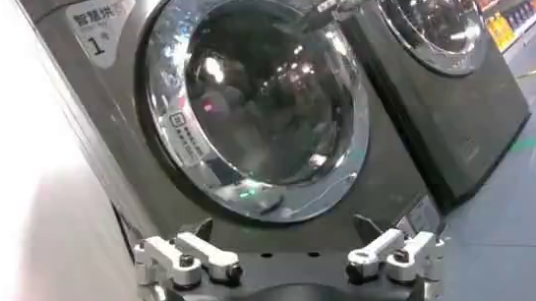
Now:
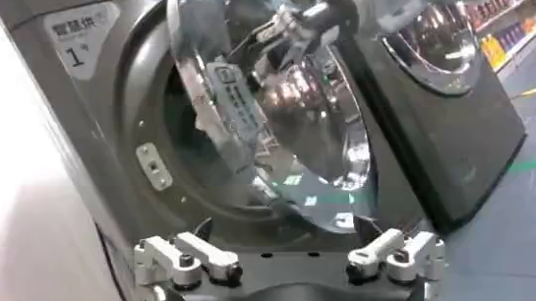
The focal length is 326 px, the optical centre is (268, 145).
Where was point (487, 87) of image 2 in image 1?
[492, 67]
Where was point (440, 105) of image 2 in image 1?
[444, 86]
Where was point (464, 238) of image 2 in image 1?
[467, 212]
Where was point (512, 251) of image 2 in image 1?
[513, 225]
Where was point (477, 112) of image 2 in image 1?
[481, 92]
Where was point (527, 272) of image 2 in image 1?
[526, 244]
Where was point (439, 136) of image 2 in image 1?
[443, 116]
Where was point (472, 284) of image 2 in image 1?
[473, 256]
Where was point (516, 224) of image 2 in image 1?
[517, 200]
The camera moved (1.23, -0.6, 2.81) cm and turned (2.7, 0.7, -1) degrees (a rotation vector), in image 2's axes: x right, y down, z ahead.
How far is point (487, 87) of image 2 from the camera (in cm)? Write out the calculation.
In image 1: (492, 67)
Lens distortion: small
Without the rotation = (492, 67) rotated by (-2.7, -0.7, 1) degrees = (485, 87)
Disparity in x = 485 − 487 = -2 px, too small to triangulate
Estimated depth ≈ 106.1 cm
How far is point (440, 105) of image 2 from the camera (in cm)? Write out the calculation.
In image 1: (444, 86)
Lens distortion: small
Without the rotation = (444, 86) rotated by (-2.7, -0.7, 1) degrees = (439, 105)
Disparity in x = 439 − 440 = -1 px, too small to triangulate
Estimated depth ≈ 93.1 cm
